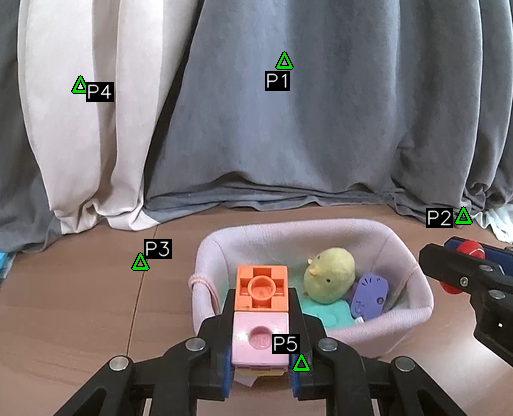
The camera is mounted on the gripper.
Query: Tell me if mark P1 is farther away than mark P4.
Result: Yes
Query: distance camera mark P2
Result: 453 mm from the camera.
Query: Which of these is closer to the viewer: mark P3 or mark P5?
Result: Mark P5 is closer to the camera.
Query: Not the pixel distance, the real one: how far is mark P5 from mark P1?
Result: Around 436 mm.
